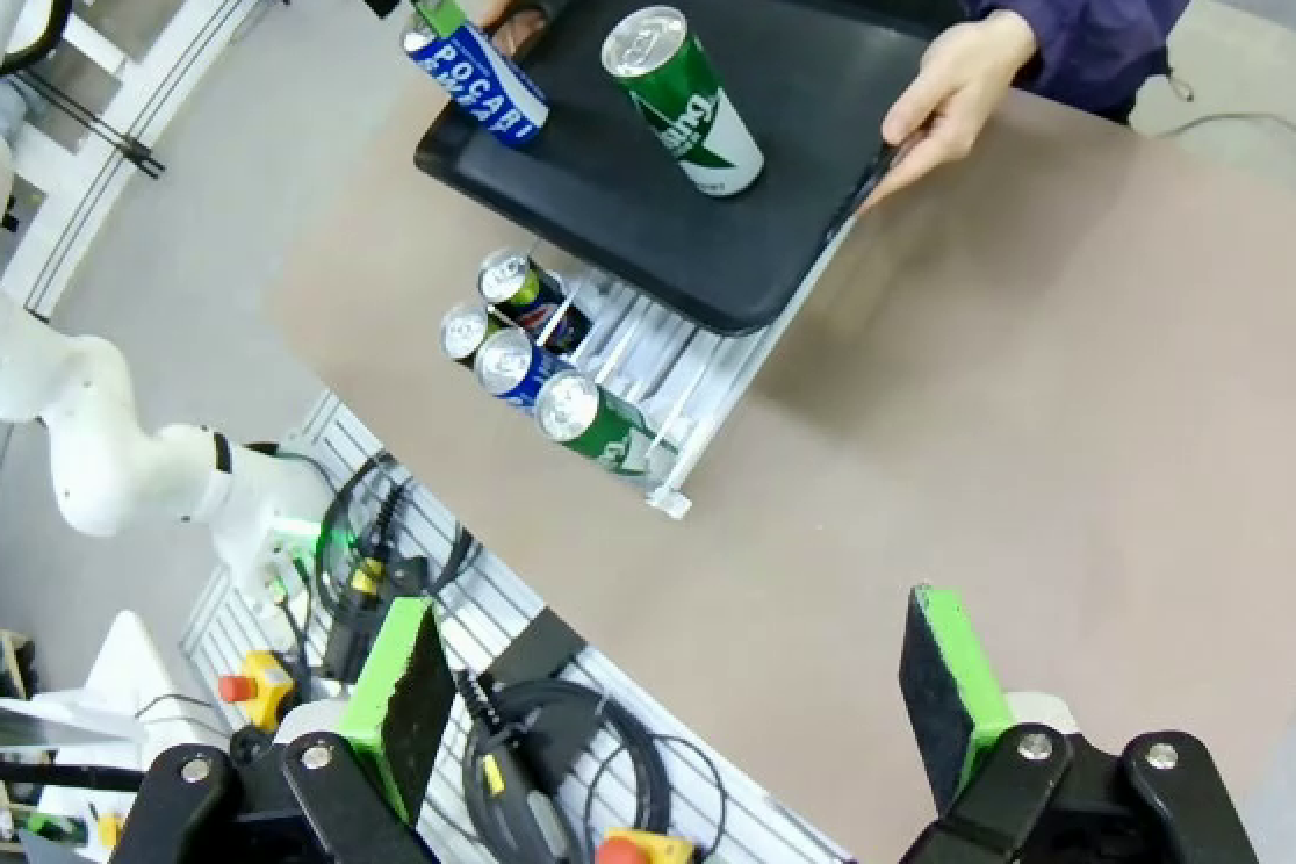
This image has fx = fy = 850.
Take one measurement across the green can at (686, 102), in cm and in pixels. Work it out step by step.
Real size ≈ 5.0 cm
Edges: (651, 126), (719, 81)
Size in the image = √((719 - 651)² + (126 - 81)²) = 82 px
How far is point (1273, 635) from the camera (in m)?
0.447
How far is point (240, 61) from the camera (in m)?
3.543
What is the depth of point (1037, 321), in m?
0.604
